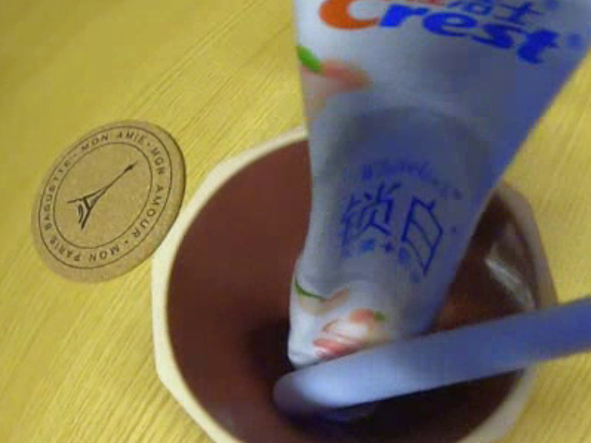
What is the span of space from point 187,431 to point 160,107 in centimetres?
18.5

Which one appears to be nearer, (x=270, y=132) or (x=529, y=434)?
(x=529, y=434)

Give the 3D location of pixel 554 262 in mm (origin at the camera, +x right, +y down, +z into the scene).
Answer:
(104, 19, 172)

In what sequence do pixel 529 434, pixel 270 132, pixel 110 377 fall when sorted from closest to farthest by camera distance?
pixel 529 434 < pixel 110 377 < pixel 270 132

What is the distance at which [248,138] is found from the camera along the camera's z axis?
0.23m

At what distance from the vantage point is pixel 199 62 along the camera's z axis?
0.847 ft

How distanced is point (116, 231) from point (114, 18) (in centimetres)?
19.3

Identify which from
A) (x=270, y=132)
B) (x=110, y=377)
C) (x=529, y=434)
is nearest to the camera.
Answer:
(x=529, y=434)

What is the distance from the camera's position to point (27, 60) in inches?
12.20

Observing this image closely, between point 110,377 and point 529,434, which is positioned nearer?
point 529,434

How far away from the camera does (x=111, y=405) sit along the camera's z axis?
19.0cm

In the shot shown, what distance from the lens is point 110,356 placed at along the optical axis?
0.20m

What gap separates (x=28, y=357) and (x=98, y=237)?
0.08 metres

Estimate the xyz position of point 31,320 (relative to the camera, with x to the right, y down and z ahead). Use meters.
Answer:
(-0.140, 0.056, 0.217)

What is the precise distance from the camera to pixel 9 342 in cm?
21.5

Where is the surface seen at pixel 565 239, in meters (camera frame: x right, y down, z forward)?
(0.111, 0.008, 0.175)

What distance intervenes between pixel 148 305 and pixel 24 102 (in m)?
0.20

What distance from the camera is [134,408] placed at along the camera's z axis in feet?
0.62

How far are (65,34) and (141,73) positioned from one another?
0.371 feet

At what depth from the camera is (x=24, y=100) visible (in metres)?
0.29

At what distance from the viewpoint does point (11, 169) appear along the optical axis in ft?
0.86

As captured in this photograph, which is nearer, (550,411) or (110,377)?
(550,411)

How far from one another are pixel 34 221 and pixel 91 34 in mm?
161
